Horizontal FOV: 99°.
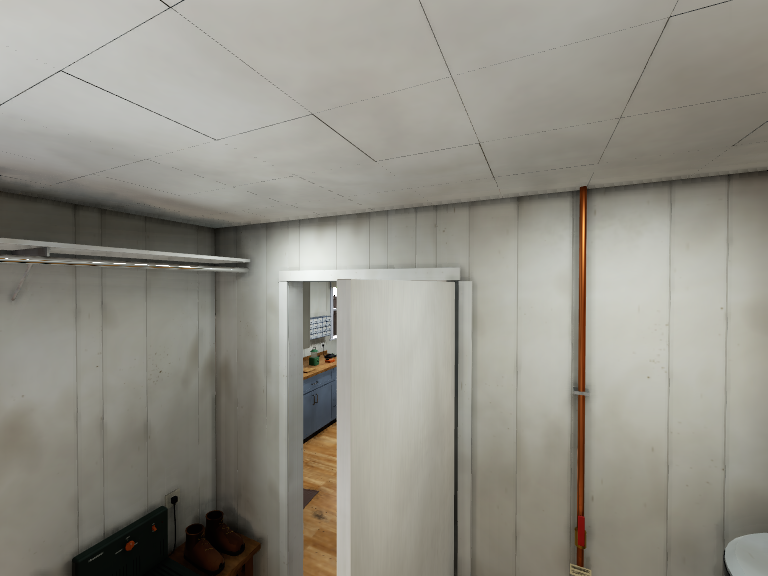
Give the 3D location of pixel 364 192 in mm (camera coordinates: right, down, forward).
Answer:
(-78, -383, 1315)

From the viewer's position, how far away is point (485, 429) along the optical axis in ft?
4.71

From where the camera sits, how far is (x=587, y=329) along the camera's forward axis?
126.8cm

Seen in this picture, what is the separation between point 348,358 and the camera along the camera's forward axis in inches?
25.94

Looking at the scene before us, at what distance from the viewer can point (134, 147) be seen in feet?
2.90

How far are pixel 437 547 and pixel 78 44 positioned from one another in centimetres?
167.6

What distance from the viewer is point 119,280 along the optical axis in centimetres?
167.1

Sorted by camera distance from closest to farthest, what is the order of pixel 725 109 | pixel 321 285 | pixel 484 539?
pixel 725 109
pixel 484 539
pixel 321 285

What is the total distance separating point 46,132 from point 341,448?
3.361ft

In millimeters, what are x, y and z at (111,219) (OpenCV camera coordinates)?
(-1360, -342, 1638)

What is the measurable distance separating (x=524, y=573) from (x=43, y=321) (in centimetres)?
231.0

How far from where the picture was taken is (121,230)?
167.7 cm

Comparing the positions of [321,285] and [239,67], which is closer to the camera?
[239,67]

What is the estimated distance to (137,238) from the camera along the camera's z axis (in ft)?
5.72

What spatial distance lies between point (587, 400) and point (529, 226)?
719 millimetres

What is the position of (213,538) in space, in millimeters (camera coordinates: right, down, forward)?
(-1003, 1473, 1929)

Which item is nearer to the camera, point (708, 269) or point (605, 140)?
point (605, 140)

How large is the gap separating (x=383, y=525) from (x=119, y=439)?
5.312 feet

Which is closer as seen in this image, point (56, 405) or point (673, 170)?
point (673, 170)

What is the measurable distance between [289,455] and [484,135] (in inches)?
75.66

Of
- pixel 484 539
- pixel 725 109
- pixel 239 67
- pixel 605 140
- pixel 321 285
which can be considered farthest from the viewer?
pixel 321 285

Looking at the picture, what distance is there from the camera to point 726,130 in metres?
0.78

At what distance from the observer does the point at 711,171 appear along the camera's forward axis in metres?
1.06
